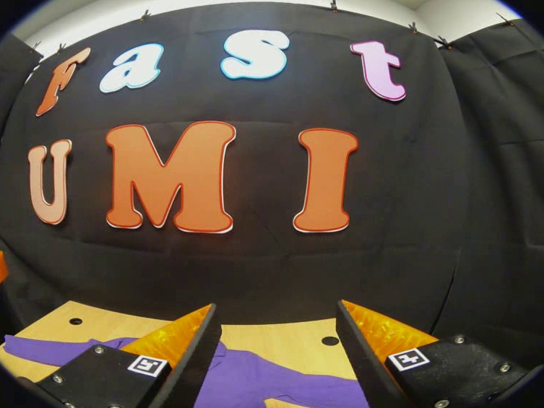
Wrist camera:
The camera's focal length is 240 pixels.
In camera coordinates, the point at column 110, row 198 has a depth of 20.4 inches.
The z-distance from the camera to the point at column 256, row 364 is 17.7 inches.
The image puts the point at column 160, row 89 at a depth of 19.9 inches.
